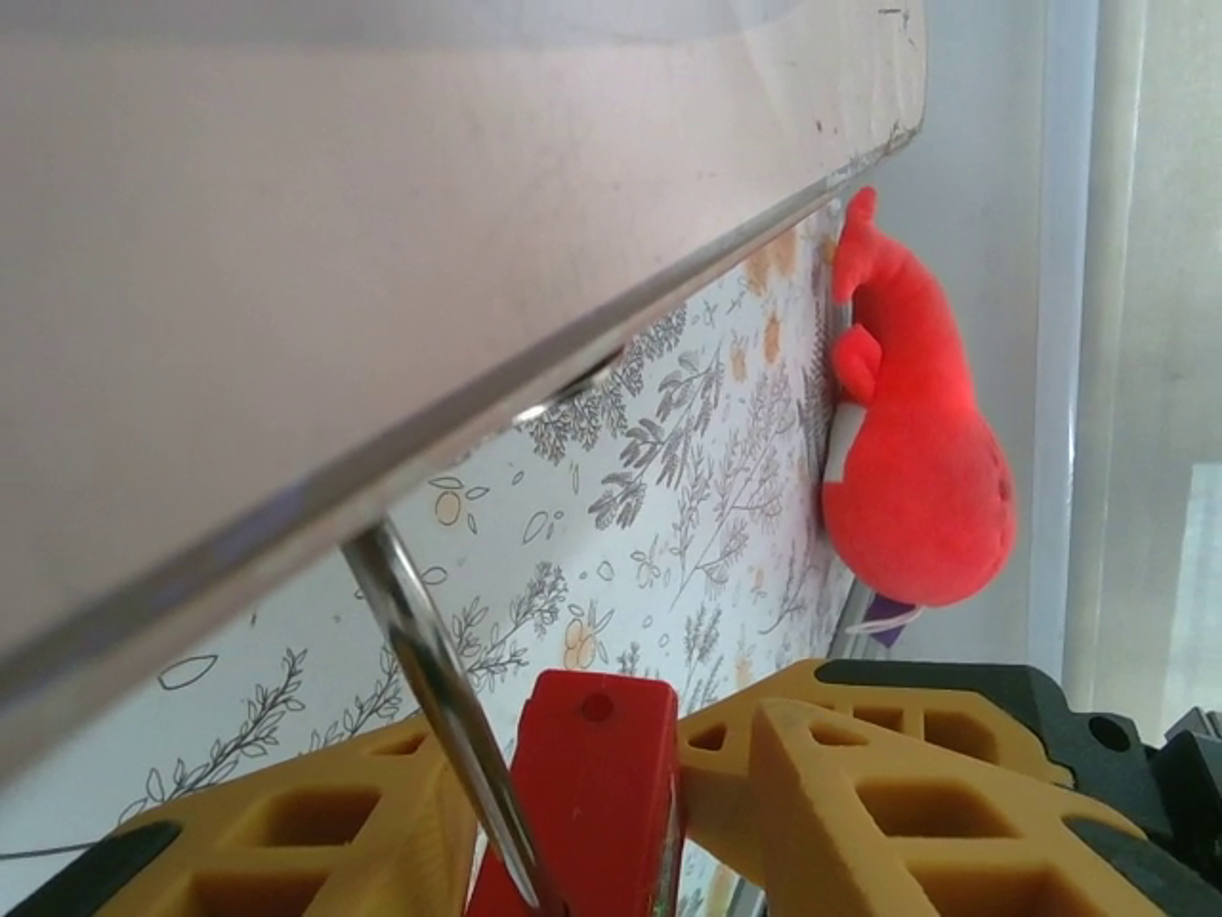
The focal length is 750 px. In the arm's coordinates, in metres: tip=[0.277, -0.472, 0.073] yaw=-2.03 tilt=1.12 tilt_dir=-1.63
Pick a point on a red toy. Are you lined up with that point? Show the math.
Red toy: pixel (919, 486)
Going straight down, the gripper lands at: (614, 738)
Gap right in the image ≈ 0.330 m
Gap up in the image ≈ -0.006 m (measured parallel to the ground, though from here the point appears above the landing spot)
Image right, in the arm's axes = (cos(yaw), sin(yaw)) = (cos(-2.03), sin(-2.03)) = (-0.443, -0.896)
Image up, in the arm's axes = (-sin(yaw), cos(yaw)) = (0.896, -0.443)
Move = gap right × image right + gap up × image up = 0.330 × (-0.443, -0.896) + (-0.006) × (0.896, -0.443) = (-0.152, -0.293) m
New position = tip + move = (0.277, -0.472) + (-0.152, -0.293) = (0.125, -0.765) m
Length of the move = √((-0.152)² + (-0.293)²) = 0.330 m
Lined up (within 0.02 m)? 0.330 ≥ 0.02, so no
